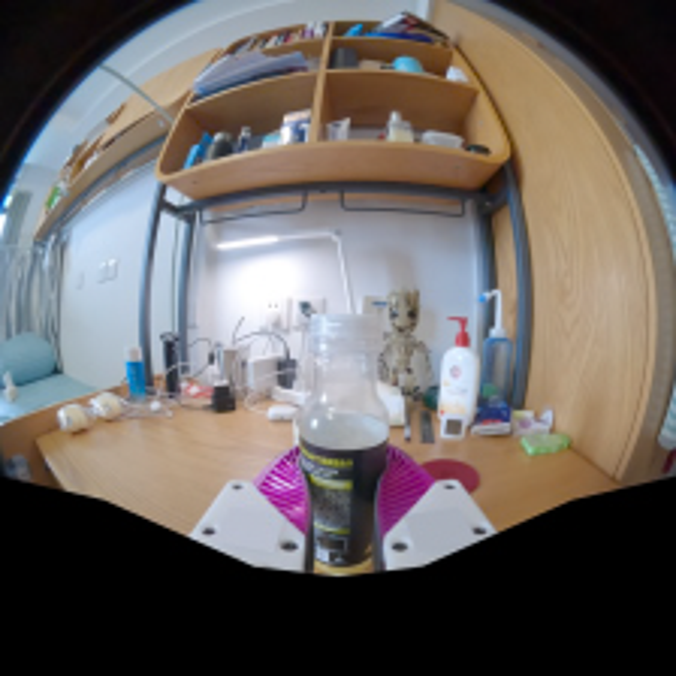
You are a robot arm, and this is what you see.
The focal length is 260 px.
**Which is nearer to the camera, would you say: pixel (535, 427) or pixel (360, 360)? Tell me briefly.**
Pixel (360, 360), I think.

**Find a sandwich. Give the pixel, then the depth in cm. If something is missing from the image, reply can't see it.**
can't see it

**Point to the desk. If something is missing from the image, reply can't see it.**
(167, 463)

